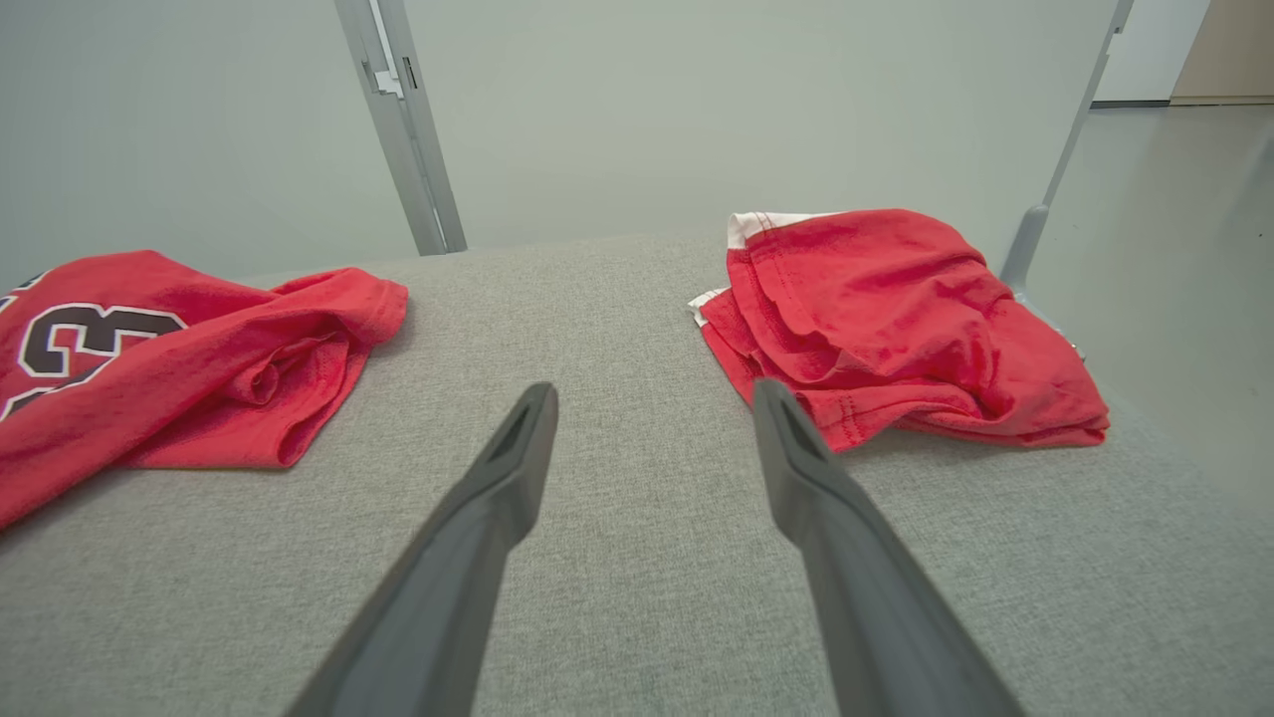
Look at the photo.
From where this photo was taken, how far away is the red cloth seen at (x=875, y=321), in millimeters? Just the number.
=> 241
